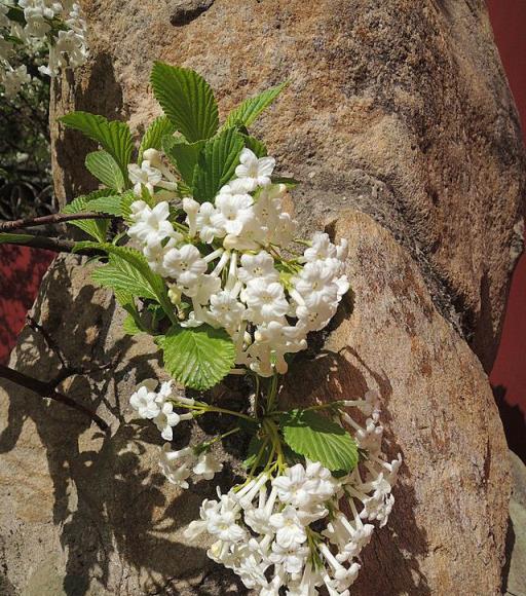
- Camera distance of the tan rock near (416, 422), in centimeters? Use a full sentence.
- The estimated depth of the tan rock near (416, 422) from the camera is 52.2 cm.
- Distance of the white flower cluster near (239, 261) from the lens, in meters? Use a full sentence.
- From where the picture was taken, the white flower cluster near (239, 261) is about 0.408 m away.
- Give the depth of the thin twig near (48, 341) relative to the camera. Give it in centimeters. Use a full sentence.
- From where the picture was taken, the thin twig near (48, 341) is about 55.7 cm away.
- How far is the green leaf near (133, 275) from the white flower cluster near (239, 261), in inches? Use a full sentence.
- The actual distance between the green leaf near (133, 275) and the white flower cluster near (239, 261) is close to 2.8 in.
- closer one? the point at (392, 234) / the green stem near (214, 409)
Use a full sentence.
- In the comparison between the point at (392, 234) and the green stem near (214, 409), the closer to the camera is the green stem near (214, 409).
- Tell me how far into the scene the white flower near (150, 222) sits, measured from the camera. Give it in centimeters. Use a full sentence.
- The camera is separated from the white flower near (150, 222) by 39.6 cm.
